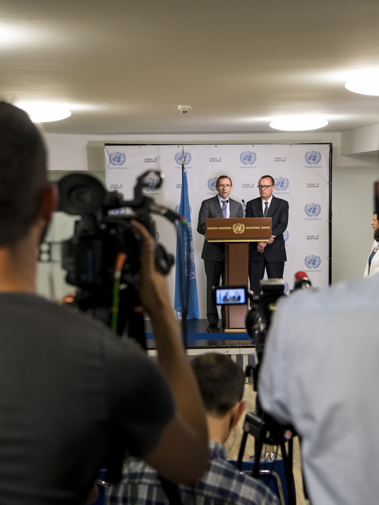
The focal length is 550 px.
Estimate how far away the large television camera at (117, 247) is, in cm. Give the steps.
Opposite edges: (144, 173), (144, 349)
Actual size ≈ 34.1 cm
Size in the image = 349 - 173 = 176 px
Depth = focal length * actual size / size in the image = 550 * 34.1 / 176 = 106.6 cm
